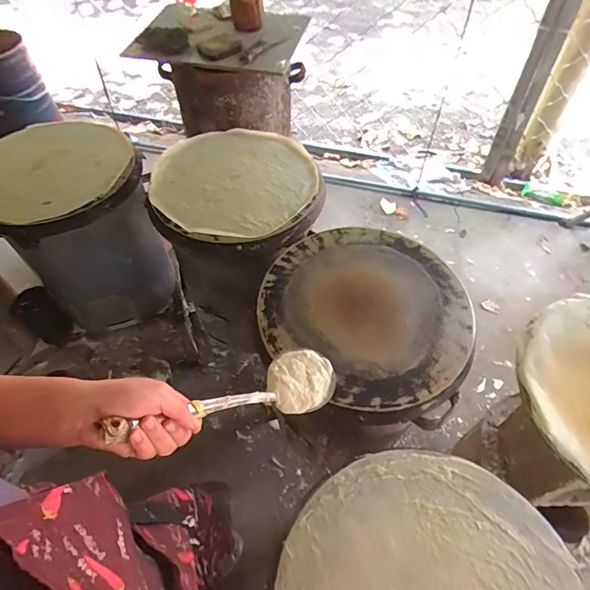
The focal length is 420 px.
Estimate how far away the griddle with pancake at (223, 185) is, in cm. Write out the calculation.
Endpoints: (148, 185), (320, 185)
Actual size ≈ 40.1 cm
Size in pixels = 320 - 148 = 172 px
Depth = focal length · actual size / size in pixels = 420 · 40.1 / 172 = 97.9 cm
